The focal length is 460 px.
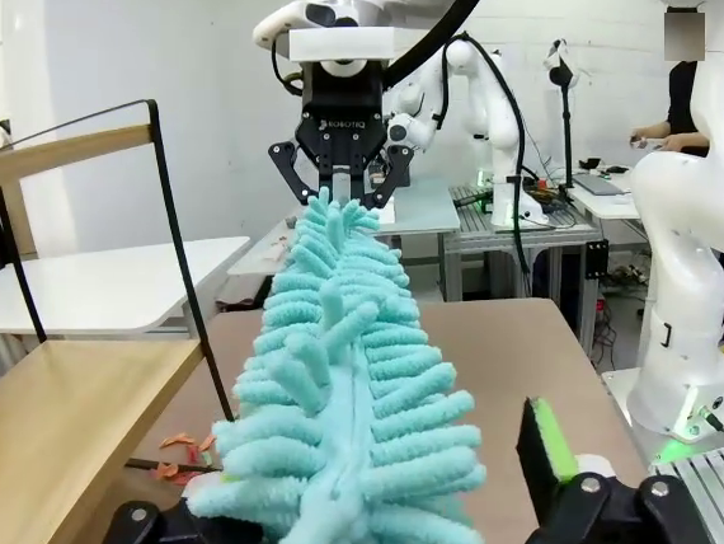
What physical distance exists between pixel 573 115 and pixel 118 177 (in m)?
2.82

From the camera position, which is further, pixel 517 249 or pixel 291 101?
pixel 291 101

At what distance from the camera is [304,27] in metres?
0.32

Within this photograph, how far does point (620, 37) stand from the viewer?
8.534 feet

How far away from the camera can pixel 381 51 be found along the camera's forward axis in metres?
0.28

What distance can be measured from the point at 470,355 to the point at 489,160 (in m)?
1.87

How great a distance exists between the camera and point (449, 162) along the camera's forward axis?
100.14 inches

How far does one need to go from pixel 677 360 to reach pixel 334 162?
510 millimetres

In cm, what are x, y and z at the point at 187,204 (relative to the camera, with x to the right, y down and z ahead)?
(-98.5, -39.0, 244.9)

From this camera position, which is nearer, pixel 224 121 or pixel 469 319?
pixel 469 319

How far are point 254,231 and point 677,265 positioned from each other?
119.60 inches

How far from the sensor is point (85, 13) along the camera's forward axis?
149.3 cm

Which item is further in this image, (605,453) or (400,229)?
(400,229)

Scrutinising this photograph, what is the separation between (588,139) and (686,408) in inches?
112.78

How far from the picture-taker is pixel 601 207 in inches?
60.35

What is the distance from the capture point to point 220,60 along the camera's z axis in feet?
9.39

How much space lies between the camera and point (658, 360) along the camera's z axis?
0.53 meters

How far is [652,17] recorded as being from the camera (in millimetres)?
2504

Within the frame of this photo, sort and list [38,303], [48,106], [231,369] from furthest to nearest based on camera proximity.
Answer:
1. [48,106]
2. [38,303]
3. [231,369]

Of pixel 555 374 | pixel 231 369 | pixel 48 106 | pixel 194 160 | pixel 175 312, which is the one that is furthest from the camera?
pixel 194 160

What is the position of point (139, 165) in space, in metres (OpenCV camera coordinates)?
(-1.065, -0.516, 1.986)

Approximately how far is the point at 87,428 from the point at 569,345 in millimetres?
566

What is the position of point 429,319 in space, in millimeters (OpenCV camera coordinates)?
(104, 73, 693)
